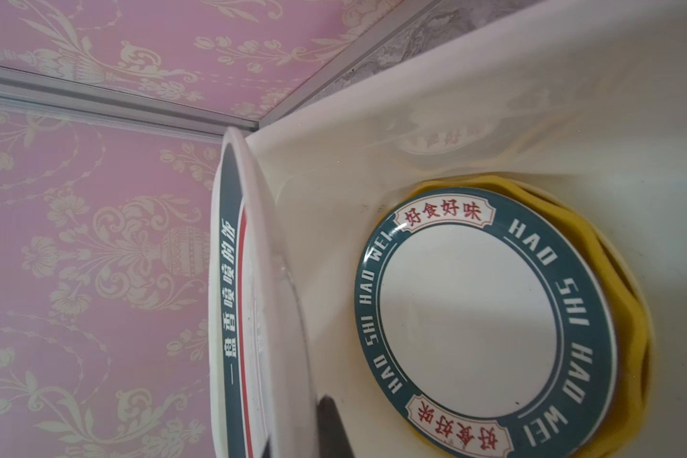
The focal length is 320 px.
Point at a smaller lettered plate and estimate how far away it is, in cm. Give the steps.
Location: (487, 339)
Edge pixels: (391, 402), (579, 254)
Apparent span = sqrt((579 - 391)^2 + (402 - 254)^2) = 239 px
Real span: about 17.1 cm
Depth = focal length * real span / apparent span = 320 * 17.1 / 239 = 22.9 cm
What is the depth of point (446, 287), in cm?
24.4
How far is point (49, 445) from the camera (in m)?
0.42
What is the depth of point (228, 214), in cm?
18.0
